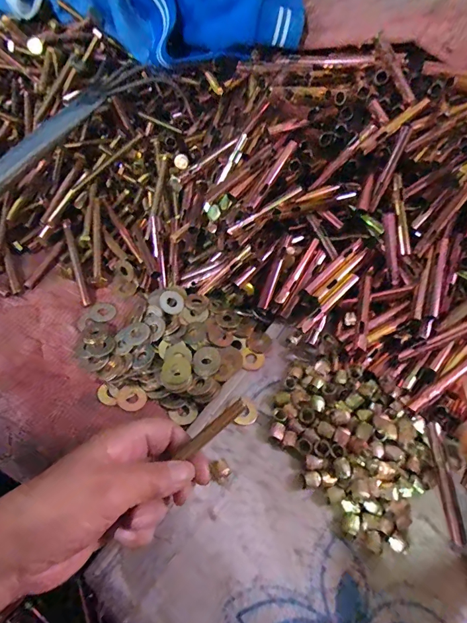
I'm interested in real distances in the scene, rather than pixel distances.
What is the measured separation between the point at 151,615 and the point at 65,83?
1.739ft

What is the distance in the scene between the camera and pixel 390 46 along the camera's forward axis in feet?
1.132

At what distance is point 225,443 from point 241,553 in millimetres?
74

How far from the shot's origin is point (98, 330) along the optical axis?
1.150 ft

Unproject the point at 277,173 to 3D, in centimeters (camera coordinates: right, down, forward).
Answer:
(4.3, -13.5, 36.5)

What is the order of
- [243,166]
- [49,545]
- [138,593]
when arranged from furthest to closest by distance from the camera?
[243,166], [138,593], [49,545]

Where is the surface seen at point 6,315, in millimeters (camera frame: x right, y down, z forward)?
(-213, 3, 349)

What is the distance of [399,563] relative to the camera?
0.259 meters

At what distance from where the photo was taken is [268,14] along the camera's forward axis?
38.4 centimetres

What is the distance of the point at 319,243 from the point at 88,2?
40.2 cm

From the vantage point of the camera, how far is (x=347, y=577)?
0.252 m

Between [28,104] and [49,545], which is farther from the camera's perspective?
[28,104]

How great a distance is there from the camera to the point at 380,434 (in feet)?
0.973

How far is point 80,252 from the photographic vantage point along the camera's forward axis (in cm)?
40.1

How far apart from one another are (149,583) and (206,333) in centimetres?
19.2

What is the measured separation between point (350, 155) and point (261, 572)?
1.203 ft

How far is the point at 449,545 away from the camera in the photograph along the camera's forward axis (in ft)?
0.886

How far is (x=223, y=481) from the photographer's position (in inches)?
11.02

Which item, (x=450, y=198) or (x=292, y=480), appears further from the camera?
(x=450, y=198)

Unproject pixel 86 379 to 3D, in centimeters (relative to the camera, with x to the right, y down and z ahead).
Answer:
(-12.8, 5.9, 32.3)

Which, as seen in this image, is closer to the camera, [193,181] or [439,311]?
[439,311]

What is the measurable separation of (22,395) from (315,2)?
514 mm

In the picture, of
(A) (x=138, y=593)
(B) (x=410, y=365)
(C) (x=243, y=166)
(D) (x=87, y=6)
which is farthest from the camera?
(D) (x=87, y=6)
